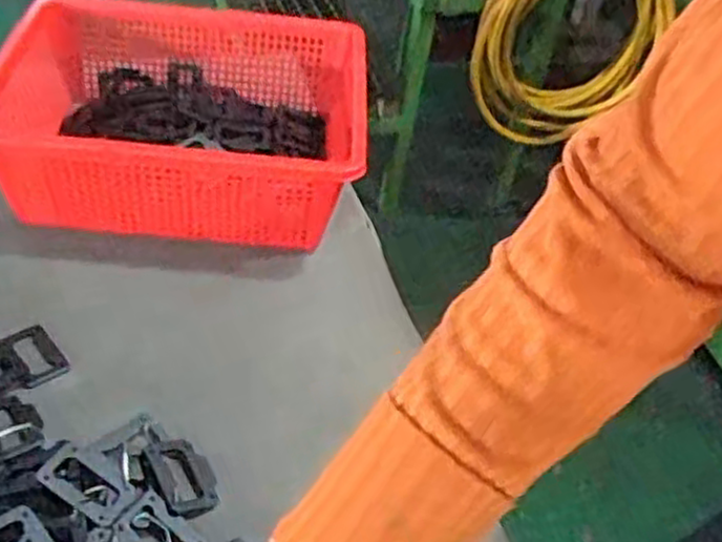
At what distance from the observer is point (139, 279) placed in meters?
0.607

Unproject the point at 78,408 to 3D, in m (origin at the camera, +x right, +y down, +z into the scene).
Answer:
(-0.187, 0.090, 0.509)

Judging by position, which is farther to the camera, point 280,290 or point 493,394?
point 280,290

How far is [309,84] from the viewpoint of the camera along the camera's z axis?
0.773 metres

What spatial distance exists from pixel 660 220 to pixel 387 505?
0.469 feet

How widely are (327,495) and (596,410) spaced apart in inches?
4.39

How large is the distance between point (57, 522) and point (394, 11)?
2211mm

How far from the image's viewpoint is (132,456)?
1.572ft

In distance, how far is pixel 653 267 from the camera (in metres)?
0.289

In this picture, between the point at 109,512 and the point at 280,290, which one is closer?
the point at 109,512

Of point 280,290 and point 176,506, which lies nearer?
point 176,506

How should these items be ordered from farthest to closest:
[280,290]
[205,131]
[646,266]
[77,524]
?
[205,131] > [280,290] > [77,524] > [646,266]

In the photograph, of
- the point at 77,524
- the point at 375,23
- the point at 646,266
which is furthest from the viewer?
the point at 375,23

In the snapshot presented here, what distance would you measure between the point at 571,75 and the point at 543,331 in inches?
84.99

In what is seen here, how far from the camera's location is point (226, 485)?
1.583 ft

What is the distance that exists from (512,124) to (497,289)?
1.414m

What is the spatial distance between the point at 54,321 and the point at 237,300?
13.7 centimetres

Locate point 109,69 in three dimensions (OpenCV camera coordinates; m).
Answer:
(-0.241, -0.192, 0.756)

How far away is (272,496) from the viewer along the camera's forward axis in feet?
1.572

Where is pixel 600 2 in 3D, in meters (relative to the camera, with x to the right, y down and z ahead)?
(0.707, -0.791, 2.426)

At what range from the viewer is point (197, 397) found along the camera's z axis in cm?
53.6

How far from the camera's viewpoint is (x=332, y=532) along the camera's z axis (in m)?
0.305

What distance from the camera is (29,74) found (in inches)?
27.52
